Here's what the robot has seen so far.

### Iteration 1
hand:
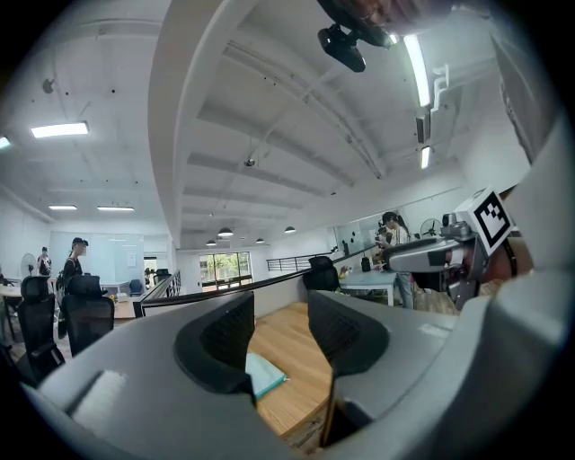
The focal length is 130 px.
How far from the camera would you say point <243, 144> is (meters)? ~2.83 m

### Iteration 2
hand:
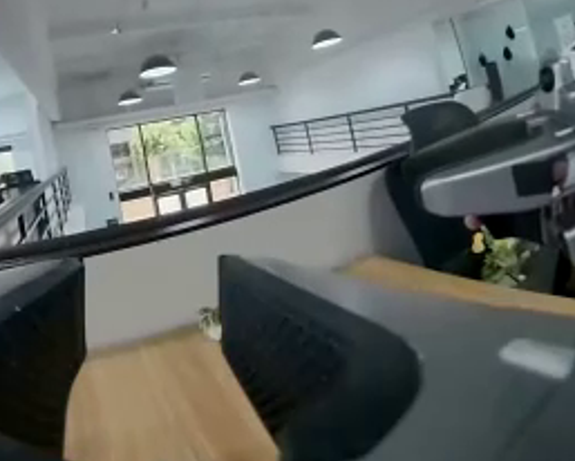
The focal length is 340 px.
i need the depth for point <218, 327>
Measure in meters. ~0.81 m
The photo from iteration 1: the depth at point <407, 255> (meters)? ~0.14 m

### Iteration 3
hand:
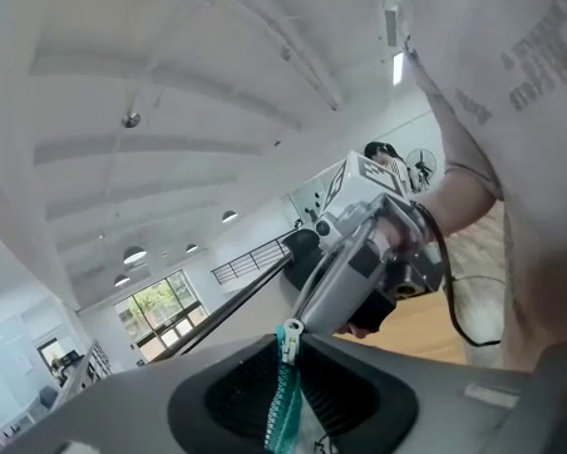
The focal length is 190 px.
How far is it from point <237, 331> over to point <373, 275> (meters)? ~0.83 m
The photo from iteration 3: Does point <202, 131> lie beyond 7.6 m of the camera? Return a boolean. false

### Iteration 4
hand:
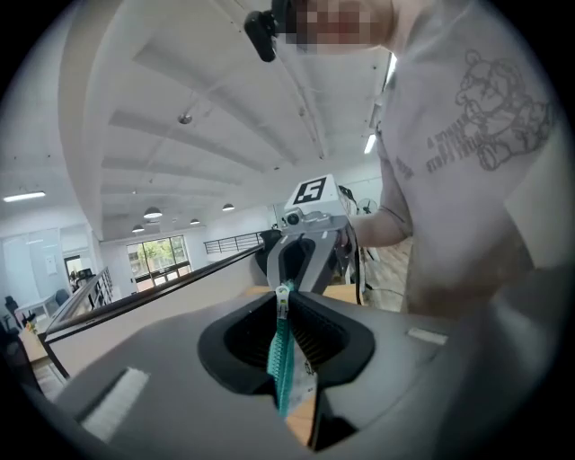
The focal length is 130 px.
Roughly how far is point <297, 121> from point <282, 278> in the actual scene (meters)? ~4.04 m
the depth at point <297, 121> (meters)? ~2.98 m
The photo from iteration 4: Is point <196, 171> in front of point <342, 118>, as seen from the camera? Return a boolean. false
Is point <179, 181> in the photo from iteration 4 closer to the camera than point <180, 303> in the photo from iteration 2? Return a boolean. false
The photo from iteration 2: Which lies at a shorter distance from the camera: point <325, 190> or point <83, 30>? point <325, 190>
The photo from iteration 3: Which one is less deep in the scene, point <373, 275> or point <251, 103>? point <373, 275>
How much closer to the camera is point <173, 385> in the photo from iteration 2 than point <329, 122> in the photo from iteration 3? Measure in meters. 4.44 m
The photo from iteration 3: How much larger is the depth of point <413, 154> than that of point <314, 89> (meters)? ~0.68 m
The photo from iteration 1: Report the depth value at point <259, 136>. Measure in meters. ~2.45 m
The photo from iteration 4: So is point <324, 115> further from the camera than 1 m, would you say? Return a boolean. true
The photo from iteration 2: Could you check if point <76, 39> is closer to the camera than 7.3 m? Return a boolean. true
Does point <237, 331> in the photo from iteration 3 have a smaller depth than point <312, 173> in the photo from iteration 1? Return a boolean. true
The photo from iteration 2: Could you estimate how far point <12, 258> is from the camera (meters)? ~0.67 m
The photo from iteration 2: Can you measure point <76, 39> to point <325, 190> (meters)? ~5.69 m
